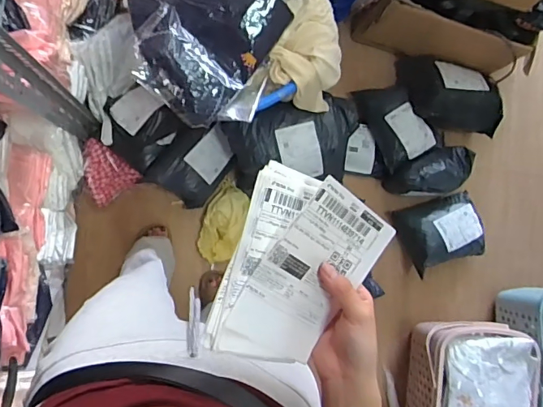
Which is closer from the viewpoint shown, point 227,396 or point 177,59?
point 227,396

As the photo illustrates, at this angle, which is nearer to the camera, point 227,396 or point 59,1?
point 227,396

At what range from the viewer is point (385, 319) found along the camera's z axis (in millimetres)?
1374

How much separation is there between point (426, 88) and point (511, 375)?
31.25 inches

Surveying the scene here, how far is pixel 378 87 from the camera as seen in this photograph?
140.5 cm

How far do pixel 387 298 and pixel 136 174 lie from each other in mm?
815

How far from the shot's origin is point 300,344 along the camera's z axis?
0.42 metres

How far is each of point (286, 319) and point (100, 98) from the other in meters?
0.96

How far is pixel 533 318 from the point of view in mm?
1226

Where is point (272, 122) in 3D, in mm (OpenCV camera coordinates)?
(2, -199, 1116)

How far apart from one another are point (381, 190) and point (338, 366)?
1.05 meters

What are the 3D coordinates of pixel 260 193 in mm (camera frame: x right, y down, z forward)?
(-9, -8, 379)

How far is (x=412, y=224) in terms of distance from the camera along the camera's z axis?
1290 millimetres

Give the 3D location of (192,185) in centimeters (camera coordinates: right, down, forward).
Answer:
(-21.0, -4.9, 122.6)

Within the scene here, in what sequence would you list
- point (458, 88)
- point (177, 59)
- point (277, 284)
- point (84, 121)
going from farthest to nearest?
point (458, 88) > point (84, 121) > point (177, 59) > point (277, 284)

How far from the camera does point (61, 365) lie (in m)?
0.44

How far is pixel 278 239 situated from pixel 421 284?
1063 mm

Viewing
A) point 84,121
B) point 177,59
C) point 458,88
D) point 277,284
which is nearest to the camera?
point 277,284

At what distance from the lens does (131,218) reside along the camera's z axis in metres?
1.25

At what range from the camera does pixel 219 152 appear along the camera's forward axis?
1209 mm

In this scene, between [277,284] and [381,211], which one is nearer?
[277,284]

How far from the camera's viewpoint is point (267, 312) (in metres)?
0.40

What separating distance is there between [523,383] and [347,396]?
39.51 inches
